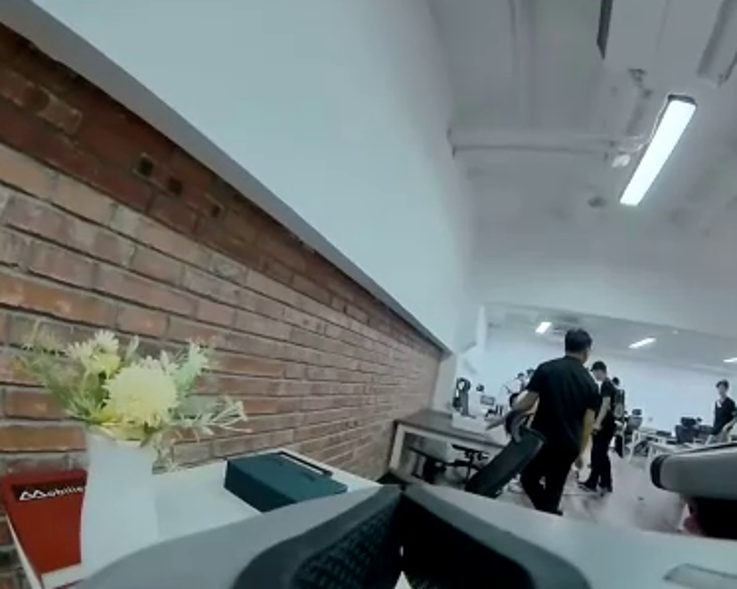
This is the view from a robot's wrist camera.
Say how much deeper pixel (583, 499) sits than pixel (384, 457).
Pixel (583, 499) is farther by 0.5m.
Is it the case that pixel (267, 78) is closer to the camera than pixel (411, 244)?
yes
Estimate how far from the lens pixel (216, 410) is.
Pixel (216, 410) sits about 0.3m away.
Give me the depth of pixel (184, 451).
Around 0.6m.
